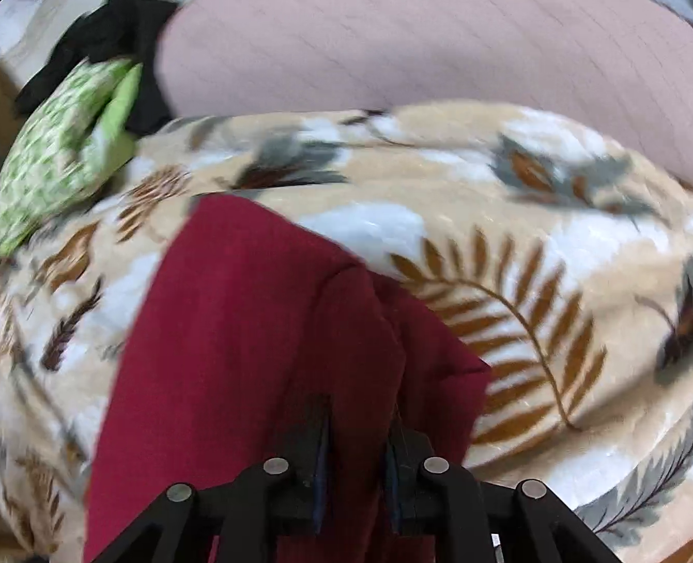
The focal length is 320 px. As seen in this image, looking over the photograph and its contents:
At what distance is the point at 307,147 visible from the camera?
10.67 inches

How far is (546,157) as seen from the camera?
19.7 cm

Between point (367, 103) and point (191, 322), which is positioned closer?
point (191, 322)

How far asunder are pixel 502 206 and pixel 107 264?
38.3 cm

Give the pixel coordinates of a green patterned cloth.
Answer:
[63,148]

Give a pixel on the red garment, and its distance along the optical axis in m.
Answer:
[256,350], 0.137 m

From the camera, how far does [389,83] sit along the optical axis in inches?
9.08

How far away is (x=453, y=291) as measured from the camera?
18.5 centimetres

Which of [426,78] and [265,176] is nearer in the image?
[426,78]

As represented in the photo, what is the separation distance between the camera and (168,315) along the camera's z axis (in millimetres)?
153

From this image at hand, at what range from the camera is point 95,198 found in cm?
36.7

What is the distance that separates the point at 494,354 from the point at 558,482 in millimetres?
81

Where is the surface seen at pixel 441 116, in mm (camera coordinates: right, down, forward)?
(72, -131, 219)

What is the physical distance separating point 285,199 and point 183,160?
0.683 ft

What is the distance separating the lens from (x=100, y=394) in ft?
0.68

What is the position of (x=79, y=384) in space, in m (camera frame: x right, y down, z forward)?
(-0.270, 0.092, 0.224)

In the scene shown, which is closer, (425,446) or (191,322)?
(425,446)

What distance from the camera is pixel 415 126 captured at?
0.746ft

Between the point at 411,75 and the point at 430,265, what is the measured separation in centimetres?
16.4

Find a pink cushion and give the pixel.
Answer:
(399, 46)
